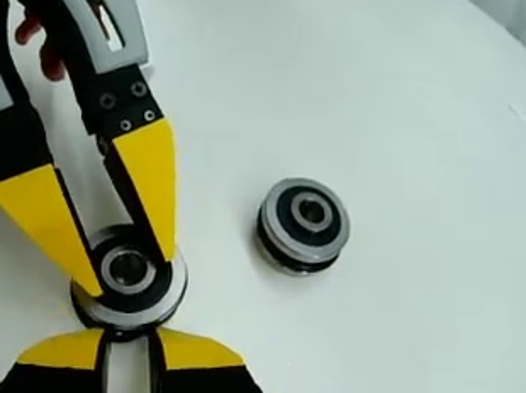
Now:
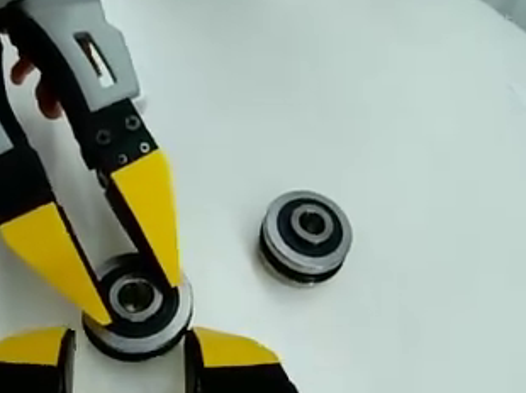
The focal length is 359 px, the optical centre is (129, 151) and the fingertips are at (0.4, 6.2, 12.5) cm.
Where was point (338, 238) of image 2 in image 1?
[336, 229]
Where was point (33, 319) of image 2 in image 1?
[20, 288]
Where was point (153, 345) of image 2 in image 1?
[142, 321]
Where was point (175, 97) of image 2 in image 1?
[182, 73]
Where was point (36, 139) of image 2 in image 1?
[37, 99]
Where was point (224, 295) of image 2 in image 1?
[217, 277]
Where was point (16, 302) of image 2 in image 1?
[4, 269]
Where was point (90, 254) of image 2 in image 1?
[85, 221]
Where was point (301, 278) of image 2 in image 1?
[295, 266]
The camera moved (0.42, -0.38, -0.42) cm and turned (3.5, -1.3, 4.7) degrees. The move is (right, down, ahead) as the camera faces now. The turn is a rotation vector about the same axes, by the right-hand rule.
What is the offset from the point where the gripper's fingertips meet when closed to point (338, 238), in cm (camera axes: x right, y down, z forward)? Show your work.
Match in image 1: (336, 229)
Lens distortion: noticeable, but triangulation still works here
Without the rotation = (336, 229) rotated by (-3.5, 1.3, -4.7) degrees = (357, 235)
Shift in x = 357 - 338 = 19 px
Pixels from centre = 357 - 129 = 228 px
Depth = (focal length · move right - pixels from centre · move ahead) / shift = (359 · 0.42 - 228 · (-0.42)) / 19 = (150.78 - (-95.76)) / 19 = 246.54 / 19 = 13.0 cm
Right of the camera ≈ 8.8 cm
Down from the camera ≈ 3.6 cm
Offset = (right, down, depth) - fingertips = (8.8, 3.6, 13.0) - (0.4, 6.2, 12.5) = (8.4, -2.6, 0.5) cm
If I closed now, would that point be between the fingertips? no
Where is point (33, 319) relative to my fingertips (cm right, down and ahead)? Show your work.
Match in image 1: (20, 288)
Lens distortion: too large to triangulate
Depth ≈ 13.7 cm
Right of the camera ≈ -4.1 cm
Down from the camera ≈ 7.1 cm
Offset = (right, down, depth) - fingertips = (-4.1, 7.1, 13.7) - (0.4, 6.2, 12.5) = (-4.5, 0.9, 1.2) cm
If I closed now, would that point be between the fingertips? maybe
